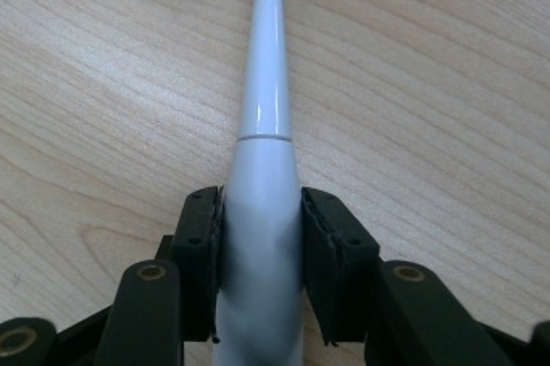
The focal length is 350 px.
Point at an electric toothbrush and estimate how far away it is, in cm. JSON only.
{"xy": [260, 242], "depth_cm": 8.1}
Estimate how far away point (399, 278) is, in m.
0.065
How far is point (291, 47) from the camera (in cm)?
11.4
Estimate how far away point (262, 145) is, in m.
0.085
